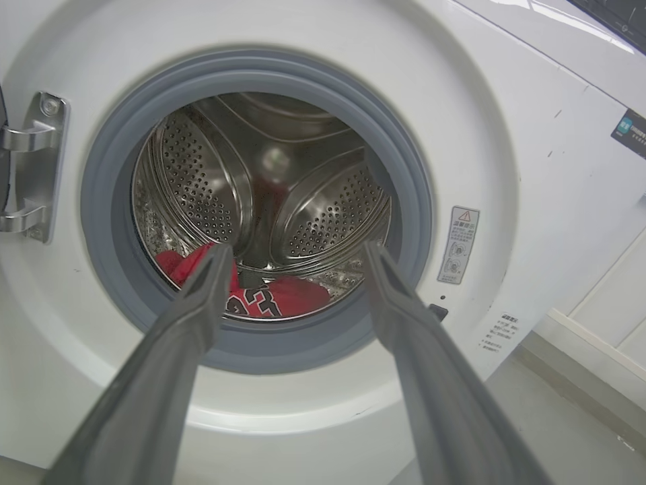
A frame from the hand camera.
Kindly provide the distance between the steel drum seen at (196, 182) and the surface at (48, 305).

about 16.7 inches

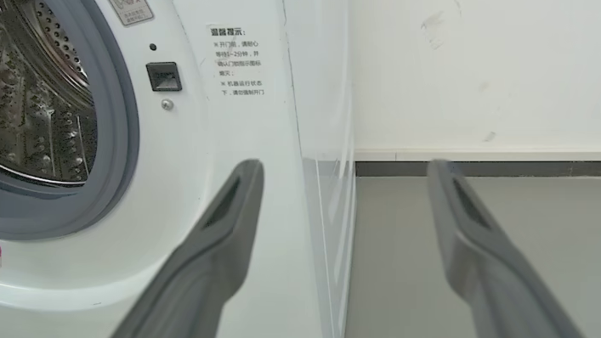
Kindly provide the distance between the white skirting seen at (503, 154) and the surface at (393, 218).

about 11.9 inches

